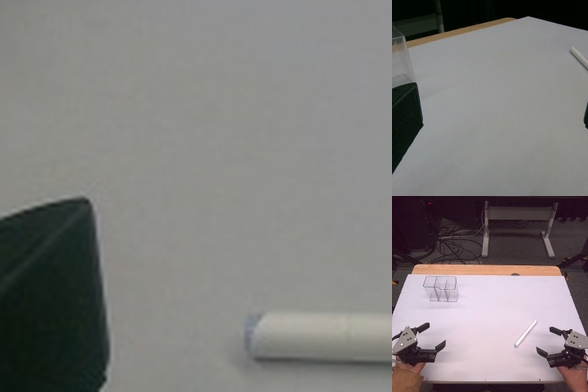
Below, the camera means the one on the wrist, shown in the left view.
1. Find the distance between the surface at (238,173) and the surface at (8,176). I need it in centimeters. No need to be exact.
~8 centimeters
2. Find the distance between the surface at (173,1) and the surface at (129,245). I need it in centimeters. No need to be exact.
~19 centimeters
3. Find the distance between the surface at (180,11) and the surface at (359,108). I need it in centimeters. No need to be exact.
~13 centimeters
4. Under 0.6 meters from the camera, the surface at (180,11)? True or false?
true
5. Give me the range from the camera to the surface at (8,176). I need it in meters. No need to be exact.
~0.29 meters
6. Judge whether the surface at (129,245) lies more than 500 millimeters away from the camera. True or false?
false
